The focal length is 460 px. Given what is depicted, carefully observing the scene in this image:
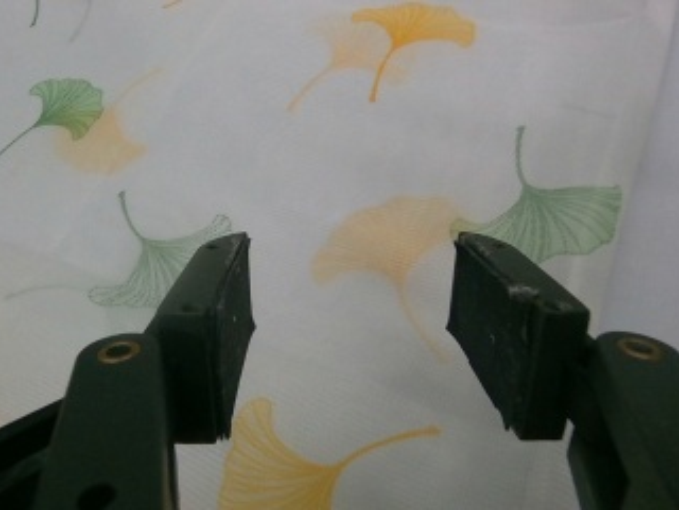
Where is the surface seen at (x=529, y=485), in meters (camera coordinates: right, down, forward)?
(0.049, 0.060, 0.121)

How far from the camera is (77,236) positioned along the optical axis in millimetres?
180

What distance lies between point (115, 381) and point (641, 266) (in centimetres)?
14.9

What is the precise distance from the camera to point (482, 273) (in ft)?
0.287

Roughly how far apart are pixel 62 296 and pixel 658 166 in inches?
8.54

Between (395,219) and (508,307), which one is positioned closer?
(508,307)

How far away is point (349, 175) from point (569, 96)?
0.090 m

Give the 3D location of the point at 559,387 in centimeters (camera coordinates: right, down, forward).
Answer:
(3.4, 2.1, 7.3)

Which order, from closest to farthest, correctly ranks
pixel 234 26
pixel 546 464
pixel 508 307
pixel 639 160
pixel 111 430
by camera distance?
pixel 111 430, pixel 508 307, pixel 546 464, pixel 639 160, pixel 234 26

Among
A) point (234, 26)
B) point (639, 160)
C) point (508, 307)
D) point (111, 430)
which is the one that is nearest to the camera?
point (111, 430)

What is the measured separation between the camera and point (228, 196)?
0.180m

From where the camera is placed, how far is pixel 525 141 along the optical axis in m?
0.172

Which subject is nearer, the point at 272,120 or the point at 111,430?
the point at 111,430

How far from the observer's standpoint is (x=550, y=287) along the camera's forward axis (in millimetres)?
78

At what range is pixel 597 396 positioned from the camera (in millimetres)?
66

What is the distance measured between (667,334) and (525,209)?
0.055 meters

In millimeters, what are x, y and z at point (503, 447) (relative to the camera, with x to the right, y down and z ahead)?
(45, 52, 126)

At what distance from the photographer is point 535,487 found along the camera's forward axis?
121mm

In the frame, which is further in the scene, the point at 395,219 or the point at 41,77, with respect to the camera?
the point at 41,77

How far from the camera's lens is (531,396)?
74 mm

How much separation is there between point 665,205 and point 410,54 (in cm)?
11.4

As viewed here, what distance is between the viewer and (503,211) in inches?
6.28

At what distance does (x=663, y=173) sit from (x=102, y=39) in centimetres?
26.4
